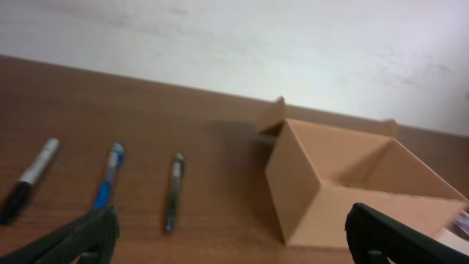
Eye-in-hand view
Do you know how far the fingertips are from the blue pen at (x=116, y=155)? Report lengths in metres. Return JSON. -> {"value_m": 0.292}
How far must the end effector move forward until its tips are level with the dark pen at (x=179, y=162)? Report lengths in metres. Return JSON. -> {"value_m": 0.231}
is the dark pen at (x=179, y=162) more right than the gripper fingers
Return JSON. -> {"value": false}
